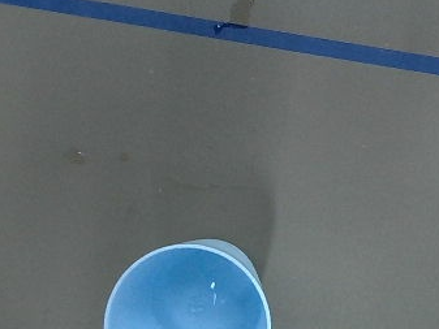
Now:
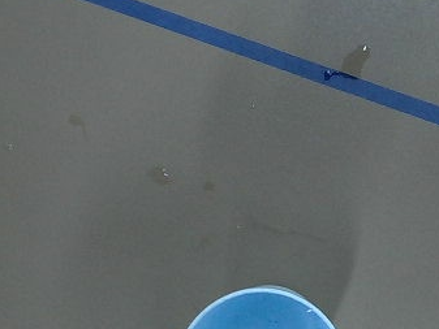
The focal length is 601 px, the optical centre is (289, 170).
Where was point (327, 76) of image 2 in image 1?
[217, 29]
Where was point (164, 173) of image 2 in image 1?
[79, 153]
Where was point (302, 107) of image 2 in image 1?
[199, 64]
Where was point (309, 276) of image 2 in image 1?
[236, 224]
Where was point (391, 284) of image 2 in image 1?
[314, 217]
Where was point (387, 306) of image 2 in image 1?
[314, 238]
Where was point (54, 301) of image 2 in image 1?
[0, 292]
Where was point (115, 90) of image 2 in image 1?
[14, 81]
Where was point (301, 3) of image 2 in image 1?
out of view
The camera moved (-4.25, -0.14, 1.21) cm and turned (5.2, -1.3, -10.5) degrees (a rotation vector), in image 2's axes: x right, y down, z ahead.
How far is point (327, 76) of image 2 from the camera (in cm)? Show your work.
In image 1: (217, 29)
Lens distortion: small
With the camera's turn undone = (217, 29) rotated by (-5.2, 1.3, 10.5) degrees = (253, 76)
Shift in x = 253 - 327 = -74 px
Pixels from centre = 253 - 289 = -36 px
Depth = (focal length * move right - pixels from centre * move ahead) / shift = (601 * (-4.25) - (-36) * 1.21) / (-74) = (-2554.25 - (-43.56)) / (-74) = -2510.69 / (-74) = 33.9 cm
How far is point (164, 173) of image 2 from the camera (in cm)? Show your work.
In image 1: (79, 153)
Lens distortion: small
With the camera's turn undone = (79, 153) rotated by (-5.2, 1.3, 10.5) degrees = (96, 171)
Shift in x = 96 - 164 = -68 px
Pixels from centre = 96 - 289 = -193 px
Depth = (focal length * move right - pixels from centre * move ahead) / shift = (601 * (-4.25) - (-193) * 1.21) / (-68) = (-2554.25 - (-233.53)) / (-68) = -2320.72 / (-68) = 34.1 cm
